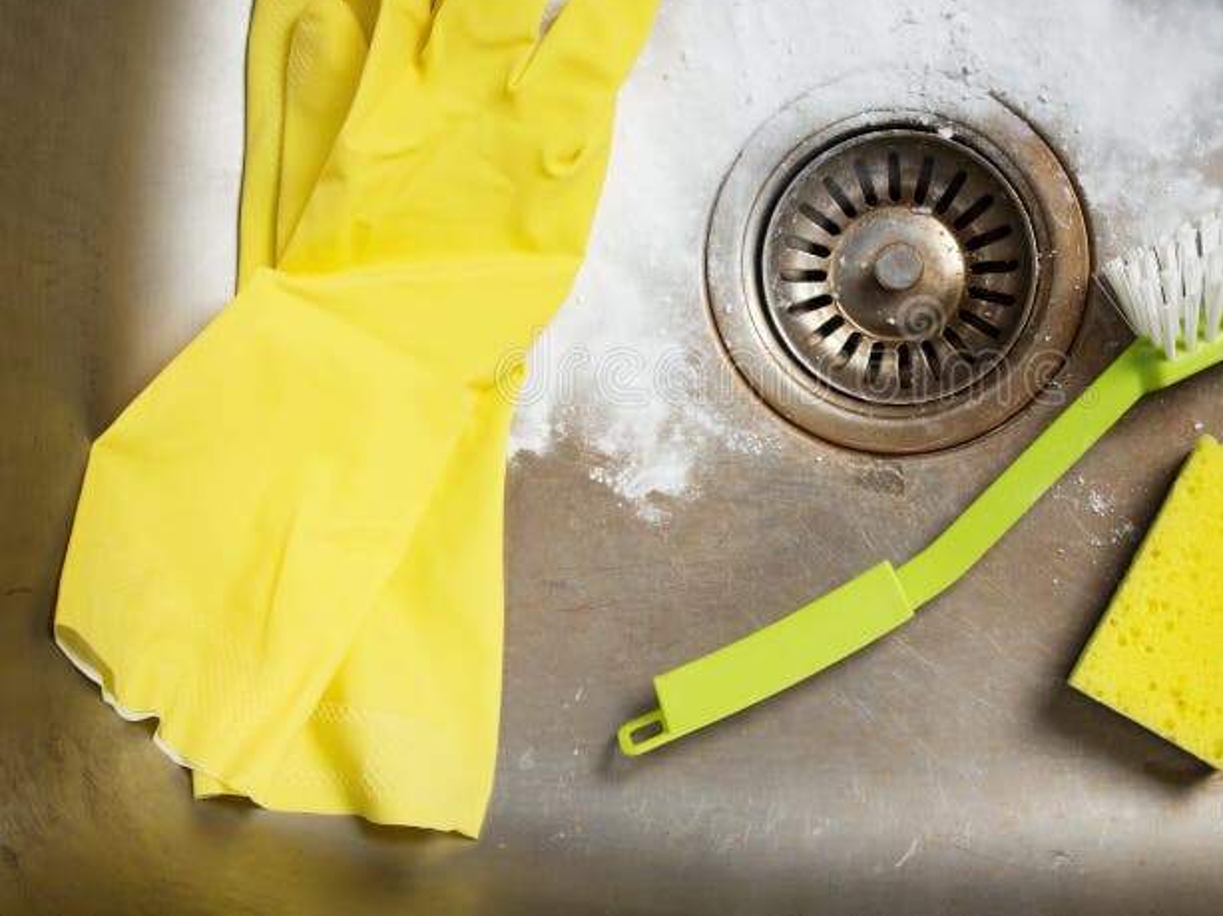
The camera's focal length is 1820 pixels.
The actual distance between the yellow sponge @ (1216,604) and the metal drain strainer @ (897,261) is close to 13.7 cm.
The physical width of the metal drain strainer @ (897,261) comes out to 11.5 cm.
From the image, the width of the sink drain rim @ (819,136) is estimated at 11.5 cm.
